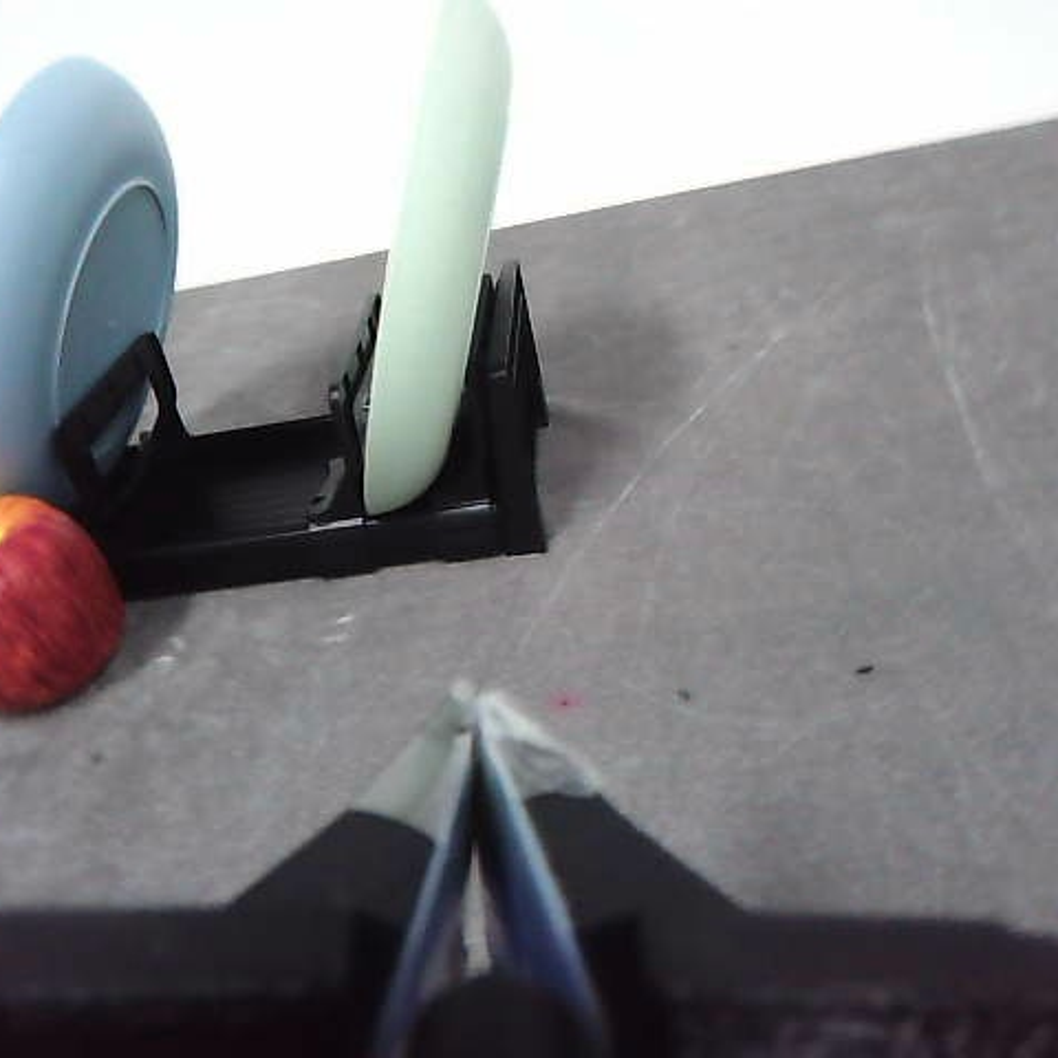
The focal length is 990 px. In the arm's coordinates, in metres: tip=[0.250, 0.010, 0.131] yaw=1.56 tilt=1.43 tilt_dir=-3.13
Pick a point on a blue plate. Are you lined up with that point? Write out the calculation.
Blue plate: at (56, 270)
Going straight down, the gripper lands: below the image
Error right in the image ≈ -0.141 m
Error up in the image ≈ 0.236 m
Image right, in the arm's axes = (cos(yaw), sin(yaw)) = (cos(1.56), sin(1.56)) = (0.011, 1.000)
Image up, in the arm's axes = (-sin(yaw), cos(yaw)) = (-1.000, 0.011)
Move = error right × image right + error up × image up = -0.141 × (0.011, 1.000) + 0.236 × (-1.000, 0.011) = (-0.238, -0.138) m
Goal = tip + move = (0.250, 0.010) + (-0.238, -0.138) = (0.012, -0.128) m
Length of the move = √((-0.238)² + (-0.138)²) = 0.275 m
Lined up (within 0.02 m)? 0.275 ≥ 0.02, so no
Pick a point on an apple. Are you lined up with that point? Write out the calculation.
Apple: at (7, 600)
Going straight down, the gripper lands: below the image
Error right in the image ≈ -0.169 m
Error up in the image ≈ 0.171 m
Image right, in the arm's axes = (cos(yaw), sin(yaw)) = (cos(1.56), sin(1.56)) = (0.011, 1.000)
Image up, in the arm's axes = (-sin(yaw), cos(yaw)) = (-1.000, 0.011)
Move = error right × image right + error up × image up = -0.169 × (0.011, 1.000) + 0.171 × (-1.000, 0.011) = (-0.173, -0.167) m
Goal = tip + move = (0.250, 0.010) + (-0.173, -0.167) = (0.077, -0.157) m
Length of the move = √((-0.173)² + (-0.167)²) = 0.240 m
Lined up (within 0.02 m)? 0.240 ≥ 0.02, so no
